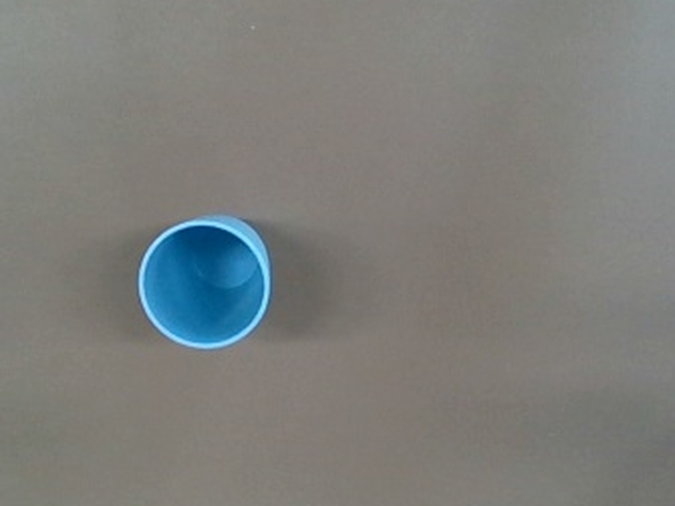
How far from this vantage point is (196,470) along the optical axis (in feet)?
1.957

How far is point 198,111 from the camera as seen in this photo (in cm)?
55.1

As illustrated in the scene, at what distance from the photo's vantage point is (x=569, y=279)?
0.577 m

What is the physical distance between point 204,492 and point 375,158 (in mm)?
289

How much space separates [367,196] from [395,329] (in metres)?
0.101

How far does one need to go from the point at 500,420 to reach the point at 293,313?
177mm

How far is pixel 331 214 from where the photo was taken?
1.855ft

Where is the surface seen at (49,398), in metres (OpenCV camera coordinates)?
(-0.221, 0.111, 0.584)

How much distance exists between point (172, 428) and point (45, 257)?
0.161m

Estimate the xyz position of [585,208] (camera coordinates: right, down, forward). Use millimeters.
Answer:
(176, -31, 568)

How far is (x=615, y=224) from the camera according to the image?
0.571m

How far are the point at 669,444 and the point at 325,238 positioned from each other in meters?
0.305

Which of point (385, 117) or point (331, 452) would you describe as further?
point (331, 452)

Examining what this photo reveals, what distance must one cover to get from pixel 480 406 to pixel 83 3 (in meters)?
0.410

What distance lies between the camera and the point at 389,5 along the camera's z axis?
54.2cm

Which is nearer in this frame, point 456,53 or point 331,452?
point 456,53

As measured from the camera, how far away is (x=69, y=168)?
55.6 centimetres

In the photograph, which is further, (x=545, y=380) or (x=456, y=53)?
(x=545, y=380)

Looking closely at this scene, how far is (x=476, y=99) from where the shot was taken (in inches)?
21.81

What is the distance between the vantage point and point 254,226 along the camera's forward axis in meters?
0.566

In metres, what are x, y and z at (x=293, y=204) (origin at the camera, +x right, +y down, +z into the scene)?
(-0.033, -0.035, 0.564)
